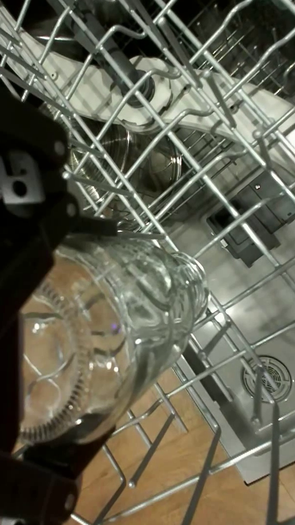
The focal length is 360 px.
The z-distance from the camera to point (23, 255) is 3 inches.
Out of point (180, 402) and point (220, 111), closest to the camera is point (220, 111).
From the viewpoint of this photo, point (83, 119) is 14 inches away.
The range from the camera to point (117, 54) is 11 inches.
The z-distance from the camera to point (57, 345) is 5 inches.
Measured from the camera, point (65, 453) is 5 inches away.
